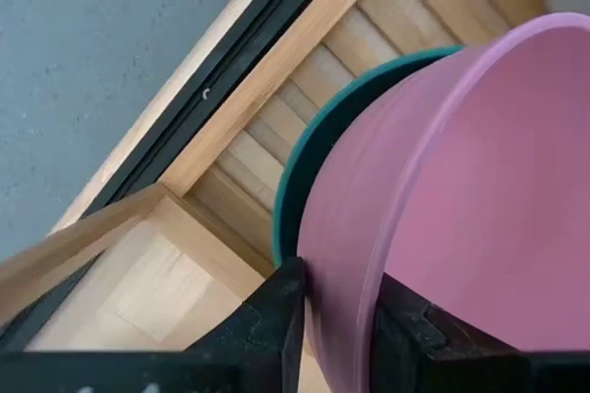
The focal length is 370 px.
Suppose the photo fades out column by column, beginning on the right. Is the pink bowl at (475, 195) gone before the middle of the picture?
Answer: Yes.
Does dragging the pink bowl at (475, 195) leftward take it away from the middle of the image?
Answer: No.
